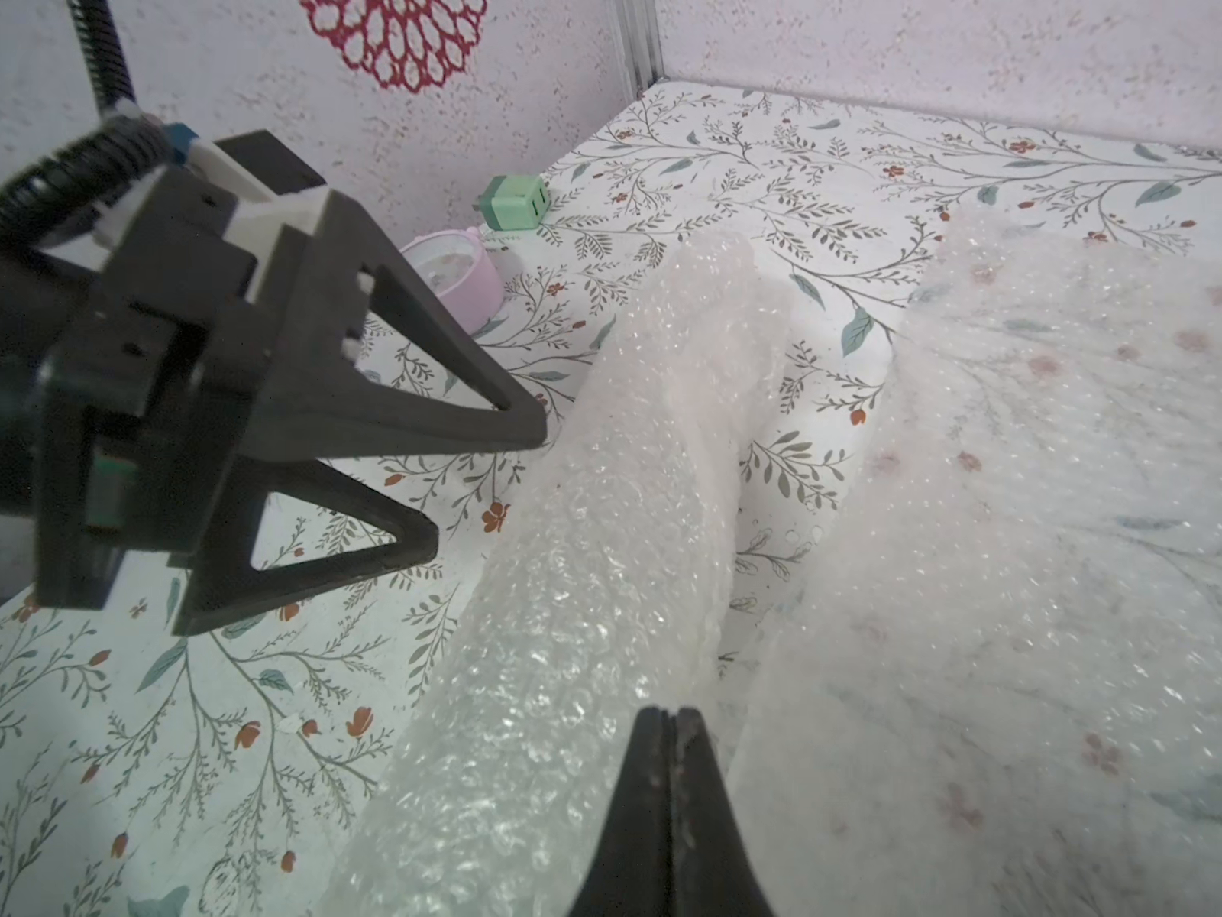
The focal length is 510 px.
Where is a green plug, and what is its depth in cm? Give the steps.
Location: (513, 202)
Endpoints: (478, 203), (550, 203)
Size in pixels = 550 - 478 = 72 px
Real size ≈ 5.9 cm
Depth = focal length × real size / size in pixels = 510 × 5.9 / 72 = 41.8 cm
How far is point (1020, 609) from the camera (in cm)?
21.3
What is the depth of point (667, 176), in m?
0.45
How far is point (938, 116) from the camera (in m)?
0.43
